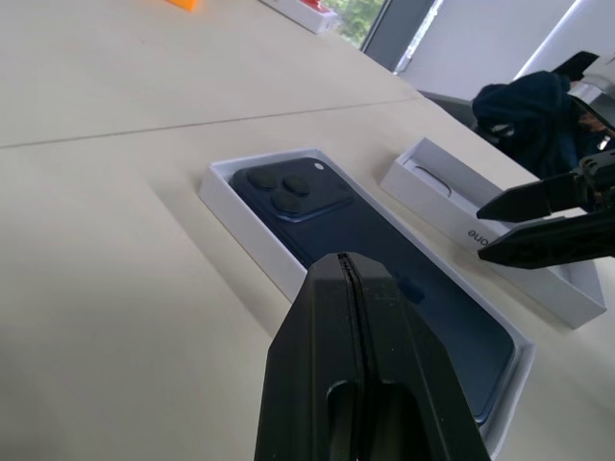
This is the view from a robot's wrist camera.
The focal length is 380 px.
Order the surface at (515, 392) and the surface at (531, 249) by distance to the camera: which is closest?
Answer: the surface at (515, 392)
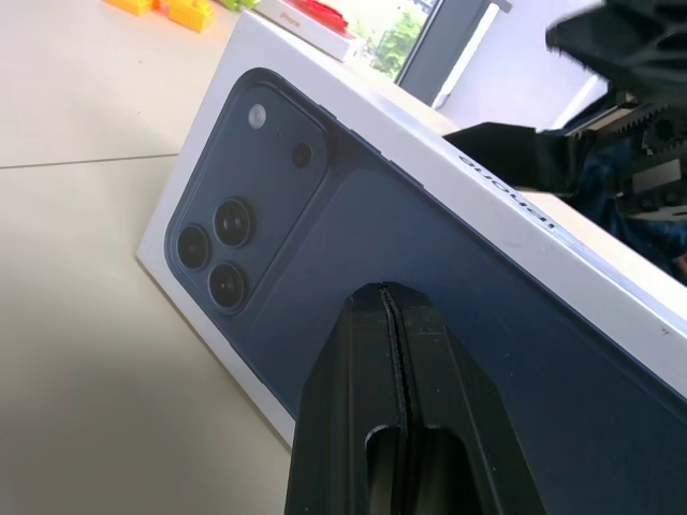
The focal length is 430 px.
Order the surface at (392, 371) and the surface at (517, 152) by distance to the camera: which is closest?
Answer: the surface at (392, 371)
